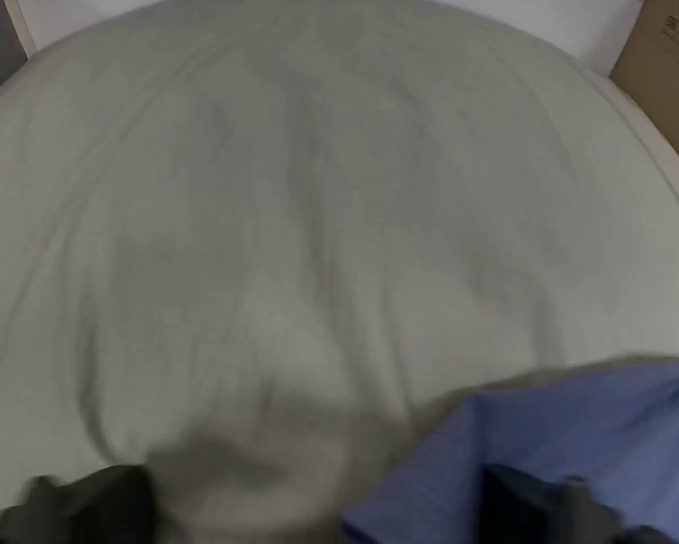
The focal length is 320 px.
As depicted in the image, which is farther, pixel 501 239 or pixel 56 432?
pixel 501 239

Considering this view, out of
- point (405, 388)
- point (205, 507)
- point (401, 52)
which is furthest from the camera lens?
point (401, 52)

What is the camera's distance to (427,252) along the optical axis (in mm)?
121

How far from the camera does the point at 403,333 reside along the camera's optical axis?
10.2cm

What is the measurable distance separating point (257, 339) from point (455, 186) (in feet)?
0.370

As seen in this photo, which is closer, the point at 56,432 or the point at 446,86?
the point at 56,432

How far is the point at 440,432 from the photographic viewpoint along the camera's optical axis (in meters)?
0.084

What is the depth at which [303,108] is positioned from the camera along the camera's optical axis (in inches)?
6.54

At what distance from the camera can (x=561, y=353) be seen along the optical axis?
0.106 metres

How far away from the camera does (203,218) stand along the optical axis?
0.387 ft

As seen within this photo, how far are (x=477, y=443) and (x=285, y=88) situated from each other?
205 millimetres

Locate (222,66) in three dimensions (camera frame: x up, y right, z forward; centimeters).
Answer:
(15.8, -8.1, 20.0)

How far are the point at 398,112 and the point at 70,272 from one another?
0.187 metres

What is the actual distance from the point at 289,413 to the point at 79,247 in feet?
0.372

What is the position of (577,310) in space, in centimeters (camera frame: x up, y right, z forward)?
(-1.2, 10.7, 11.8)

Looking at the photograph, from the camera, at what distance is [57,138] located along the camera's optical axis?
0.504ft

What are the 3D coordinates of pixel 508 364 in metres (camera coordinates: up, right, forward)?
(-0.030, 0.061, 0.101)

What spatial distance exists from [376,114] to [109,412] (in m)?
0.188

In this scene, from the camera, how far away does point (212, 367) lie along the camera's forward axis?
8.9 centimetres

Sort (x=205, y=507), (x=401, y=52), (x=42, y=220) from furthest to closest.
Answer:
(x=401, y=52) > (x=42, y=220) > (x=205, y=507)

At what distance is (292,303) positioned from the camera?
4.06 inches
